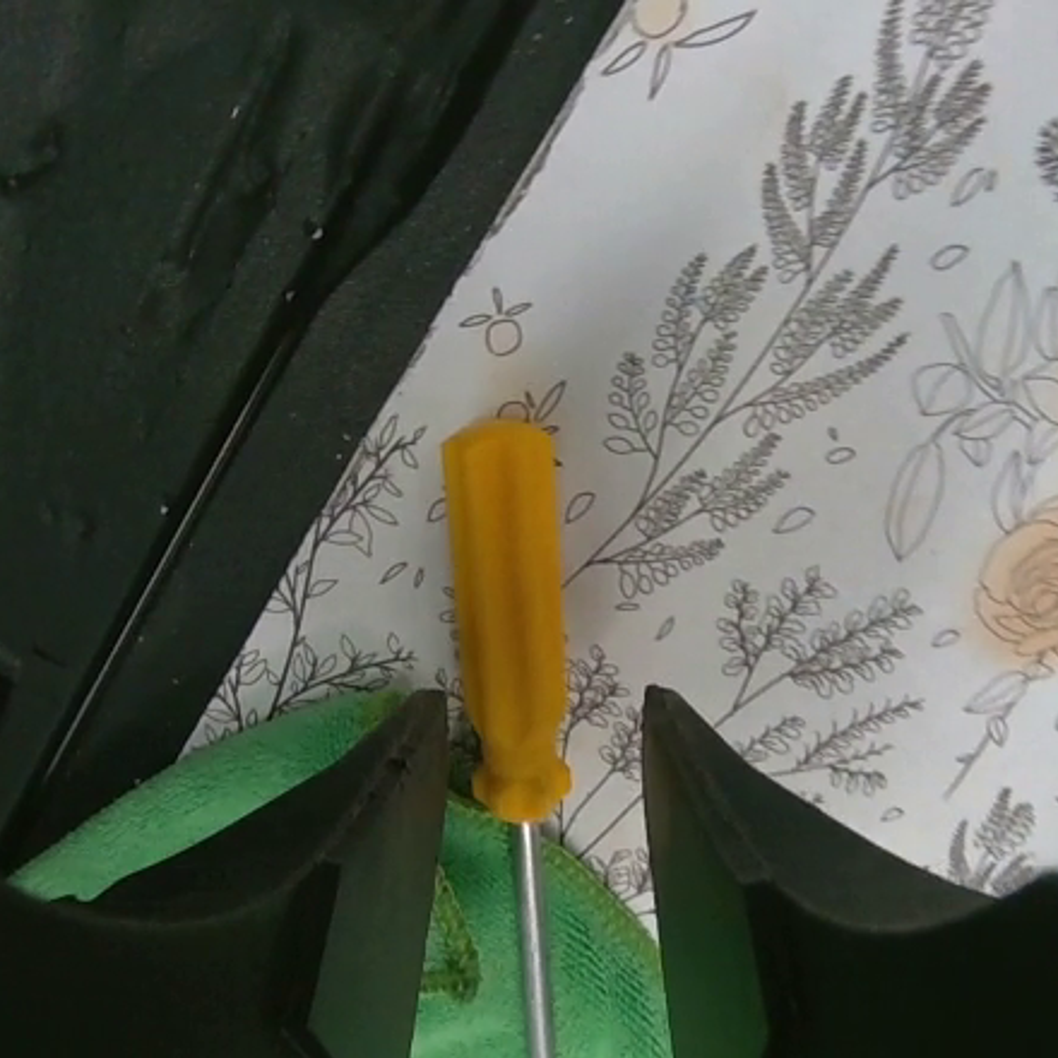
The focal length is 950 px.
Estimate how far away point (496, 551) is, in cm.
15.0
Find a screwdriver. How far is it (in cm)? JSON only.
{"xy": [498, 462], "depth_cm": 14.7}
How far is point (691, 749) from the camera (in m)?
0.113
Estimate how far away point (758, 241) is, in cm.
14.6
